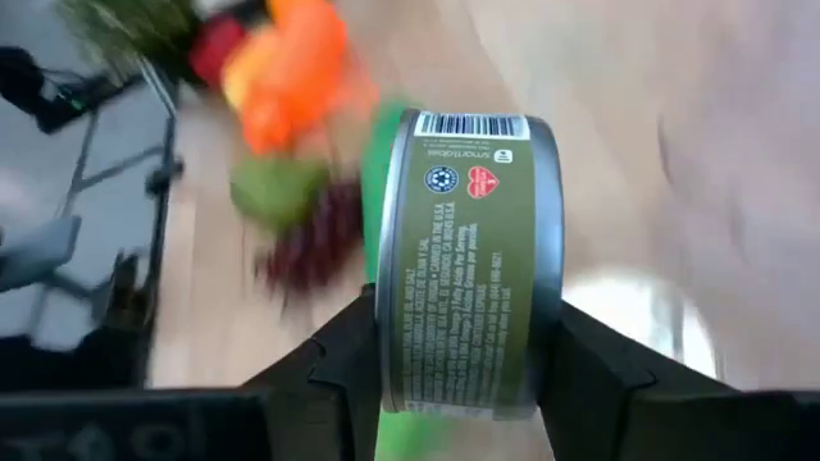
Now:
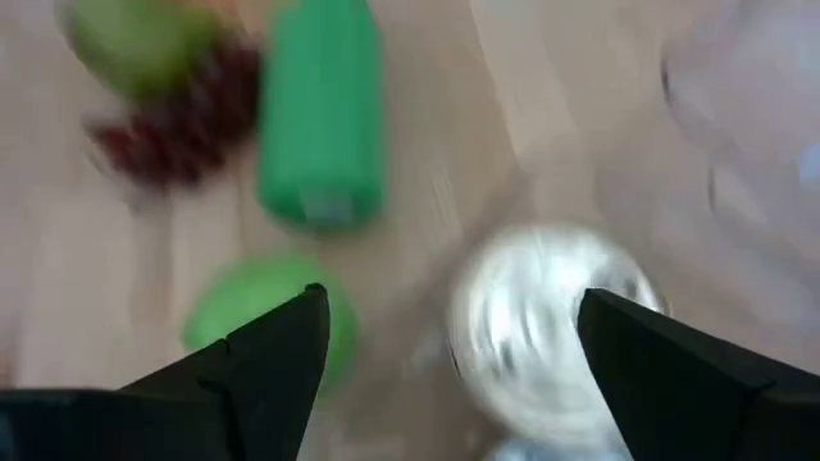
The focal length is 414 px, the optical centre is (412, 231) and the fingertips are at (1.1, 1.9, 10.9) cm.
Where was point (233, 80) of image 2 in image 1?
[339, 209]
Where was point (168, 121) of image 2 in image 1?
[301, 245]
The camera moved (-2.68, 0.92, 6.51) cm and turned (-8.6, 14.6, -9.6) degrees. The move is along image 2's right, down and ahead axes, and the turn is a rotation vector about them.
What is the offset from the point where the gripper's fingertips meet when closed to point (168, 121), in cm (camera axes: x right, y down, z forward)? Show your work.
In image 1: (301, 245)
Lens distortion: small, but the parallax is too slight for a reliable depth
Depth by eye ≈ 26.7 cm
Right of the camera ≈ -15.9 cm
Down from the camera ≈ -7.2 cm
Offset = (right, down, depth) - fingertips = (-15.9, -7.2, 26.7) - (1.1, 1.9, 10.9) = (-17.0, -9.1, 15.8) cm
Between the fingers? no
